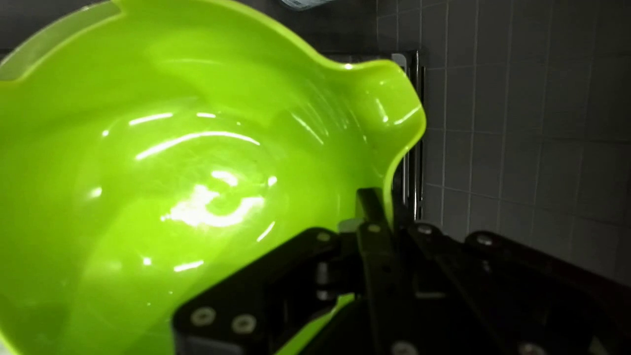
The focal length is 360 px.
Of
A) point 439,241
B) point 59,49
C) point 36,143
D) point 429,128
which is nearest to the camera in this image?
point 439,241

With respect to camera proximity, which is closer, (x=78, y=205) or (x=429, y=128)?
(x=78, y=205)

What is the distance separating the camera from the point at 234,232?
0.232 metres

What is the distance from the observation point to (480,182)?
555mm

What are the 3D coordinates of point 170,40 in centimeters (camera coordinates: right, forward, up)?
(-6.9, 17.3, 6.6)

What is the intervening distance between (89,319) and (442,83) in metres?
0.547

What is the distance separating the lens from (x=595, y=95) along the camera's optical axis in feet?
1.386

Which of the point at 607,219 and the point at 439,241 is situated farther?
the point at 607,219

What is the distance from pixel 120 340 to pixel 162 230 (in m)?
0.063

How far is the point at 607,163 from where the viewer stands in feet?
1.399

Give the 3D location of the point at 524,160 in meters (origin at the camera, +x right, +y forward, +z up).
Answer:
(0.289, 0.499, 0.024)

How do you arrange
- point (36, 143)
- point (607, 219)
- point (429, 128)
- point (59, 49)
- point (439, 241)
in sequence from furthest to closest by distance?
point (429, 128), point (607, 219), point (36, 143), point (59, 49), point (439, 241)

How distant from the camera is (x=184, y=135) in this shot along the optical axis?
222mm

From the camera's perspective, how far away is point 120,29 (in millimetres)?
160

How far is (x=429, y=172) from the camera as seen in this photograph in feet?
2.049

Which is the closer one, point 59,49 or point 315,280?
point 315,280

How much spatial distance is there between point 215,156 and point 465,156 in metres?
0.452

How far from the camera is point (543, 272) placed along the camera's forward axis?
0.341 feet

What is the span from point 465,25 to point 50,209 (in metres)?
0.546

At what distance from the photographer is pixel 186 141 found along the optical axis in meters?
0.223

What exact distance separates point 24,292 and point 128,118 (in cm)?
10.0

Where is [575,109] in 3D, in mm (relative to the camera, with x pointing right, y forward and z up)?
(317, 441, 83)

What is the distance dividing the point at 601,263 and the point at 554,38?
28.5 centimetres
